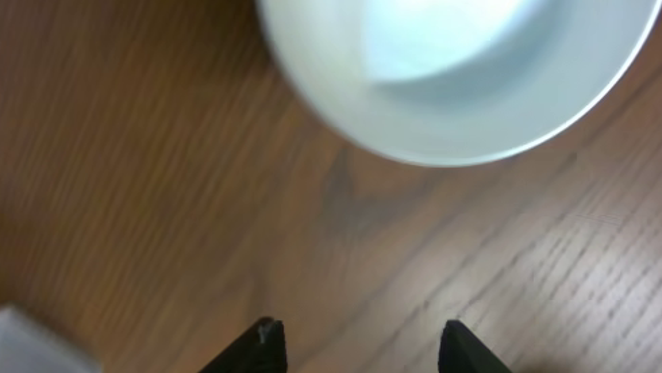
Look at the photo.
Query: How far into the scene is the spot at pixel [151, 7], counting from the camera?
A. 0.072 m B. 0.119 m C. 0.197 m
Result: C
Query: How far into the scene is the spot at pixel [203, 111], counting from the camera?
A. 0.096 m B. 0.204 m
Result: B
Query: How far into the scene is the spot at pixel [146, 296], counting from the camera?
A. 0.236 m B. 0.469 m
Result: A
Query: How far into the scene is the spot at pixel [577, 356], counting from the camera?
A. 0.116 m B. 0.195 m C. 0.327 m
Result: B
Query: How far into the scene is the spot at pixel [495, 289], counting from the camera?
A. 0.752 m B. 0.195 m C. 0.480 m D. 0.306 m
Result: B
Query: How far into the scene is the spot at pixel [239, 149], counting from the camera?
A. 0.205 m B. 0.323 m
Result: A
